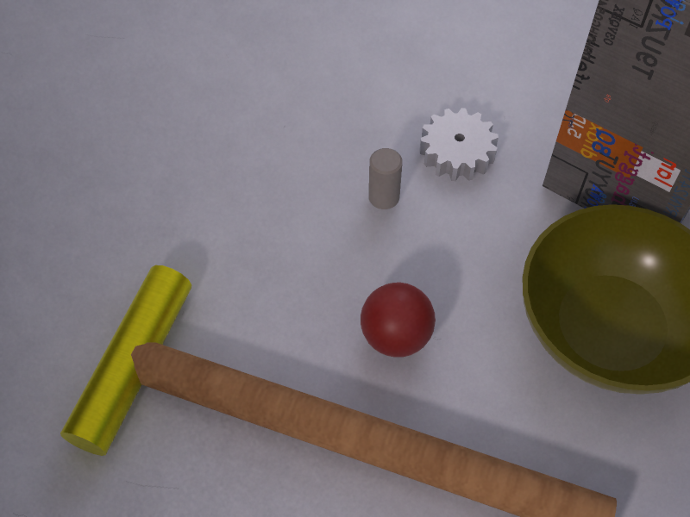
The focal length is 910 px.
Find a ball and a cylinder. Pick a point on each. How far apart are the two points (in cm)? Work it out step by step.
Ball: at (398, 320), depth ≈ 50.0 cm
Cylinder: at (385, 178), depth ≈ 55.6 cm
Difference across the image ≈ 8.3 cm
Depth difference = 55.6 − 50.0 = 5.6 cm
Distance = √(difference across the image² + depth difference²) = √(8.3² + 5.6²) = 10.0 cm
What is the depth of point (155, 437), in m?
0.508
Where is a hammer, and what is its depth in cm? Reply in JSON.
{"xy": [297, 415], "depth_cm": 48.8}
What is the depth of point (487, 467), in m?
0.472
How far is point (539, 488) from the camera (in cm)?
46.6
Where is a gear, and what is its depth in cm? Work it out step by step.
Location: (458, 144)
Edges: (421, 138), (496, 150)
Apparent size = √((496 − 421)² + (150 − 138)²) = 76 px
Physical size ≈ 5.0 cm
Distance from the camera = focal length × physical size / apparent size = 910 × 5.0 / 76 = 59.9 cm
